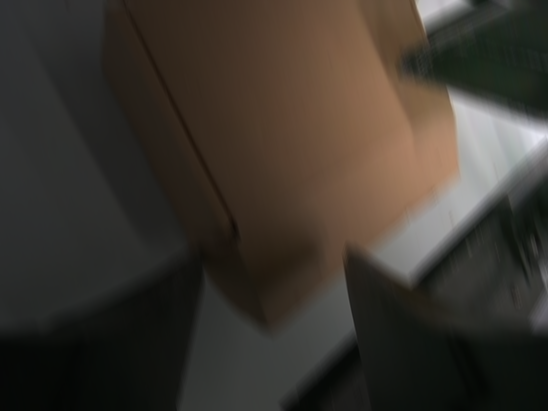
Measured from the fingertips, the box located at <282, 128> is 5.3 centimeters away.
